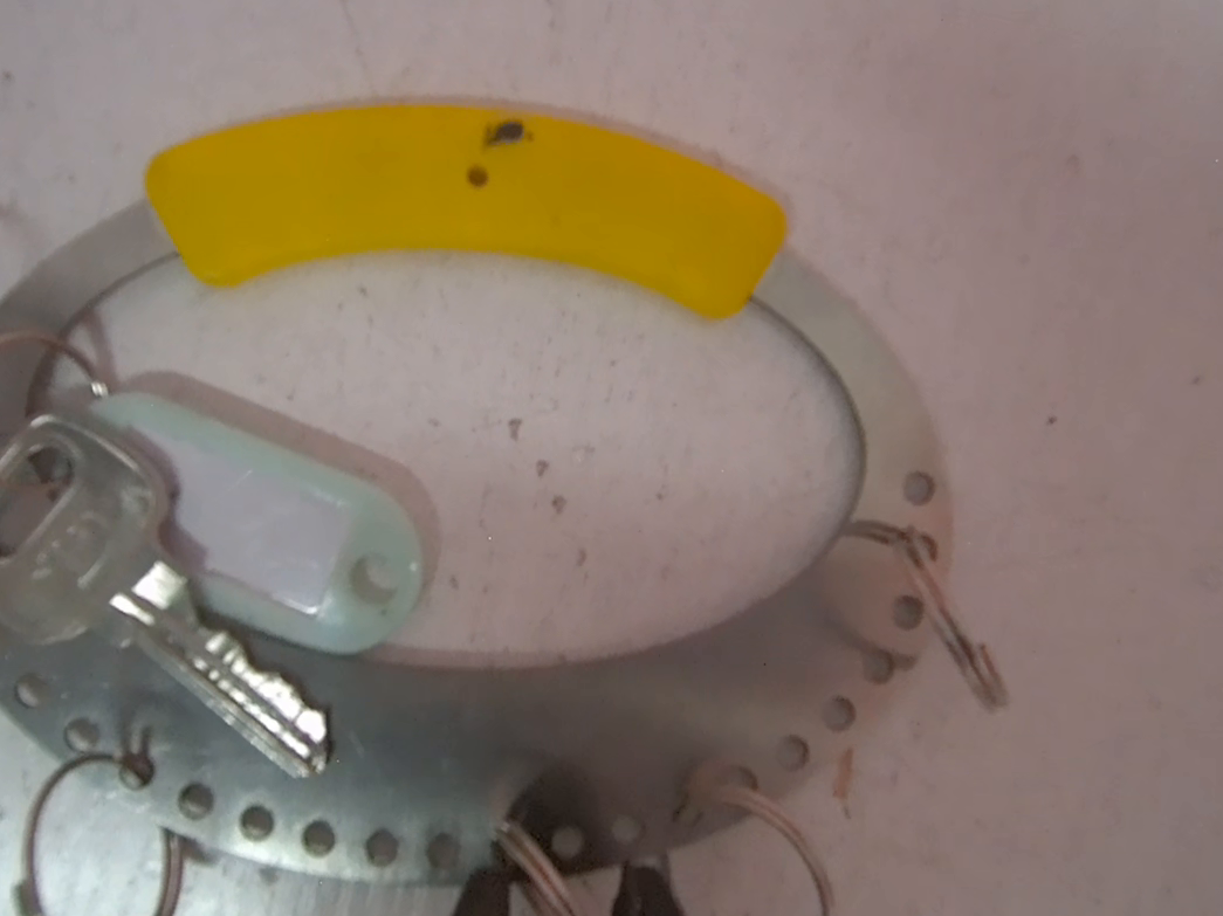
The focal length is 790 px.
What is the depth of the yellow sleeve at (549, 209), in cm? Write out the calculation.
Actual span: about 8.3 cm
Opposite edges: (145, 182), (786, 225)
Span in pixels = sqrt((786 - 145)^2 + (225 - 182)^2) = 642 px
Distance = focal length * actual span / span in pixels = 790 * 8.3 / 642 = 10.2 cm
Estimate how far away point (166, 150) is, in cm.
9.9
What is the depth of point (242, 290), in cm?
10.4
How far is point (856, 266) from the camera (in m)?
0.110
